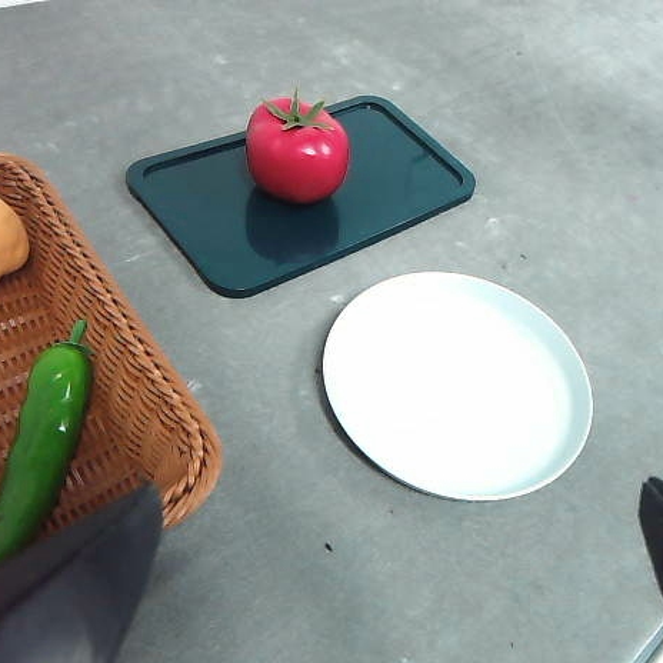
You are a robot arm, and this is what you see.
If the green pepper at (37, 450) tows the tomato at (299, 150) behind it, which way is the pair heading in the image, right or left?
left

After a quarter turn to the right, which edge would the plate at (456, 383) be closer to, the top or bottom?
bottom

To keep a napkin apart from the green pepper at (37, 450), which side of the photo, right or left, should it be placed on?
right

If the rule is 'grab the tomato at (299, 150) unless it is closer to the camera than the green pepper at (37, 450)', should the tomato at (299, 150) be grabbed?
yes

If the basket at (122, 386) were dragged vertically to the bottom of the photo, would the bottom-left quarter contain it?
yes

